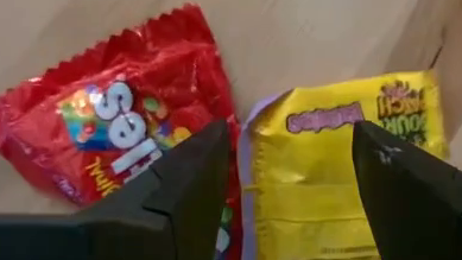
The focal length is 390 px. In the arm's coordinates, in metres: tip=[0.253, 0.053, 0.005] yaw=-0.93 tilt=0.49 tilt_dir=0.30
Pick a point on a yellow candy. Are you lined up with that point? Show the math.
Yellow candy: at (341, 166)
Going straight down, the gripper lands at: (294, 140)
Offset right in the picture ≈ 0.013 m
Offset up in the picture ≈ -0.007 m
Picture right, in the arm's axes = (cos(yaw), sin(yaw)) = (cos(-0.93), sin(-0.93)) = (0.598, -0.802)
Picture up, in the arm's axes = (-sin(yaw), cos(yaw)) = (0.802, 0.598)
Move = offset right × picture right + offset up × picture up = 0.013 × (0.598, -0.802) + (-0.007) × (0.802, 0.598) = (0.002, -0.015) m
Target = tip + move = (0.253, 0.053) + (0.002, -0.015) = (0.255, 0.038) m
Distance to move = √(0.002² + (-0.015)²) = 0.015 m
Lined up (within 0.02 m)? 0.015 < 0.02, so yes
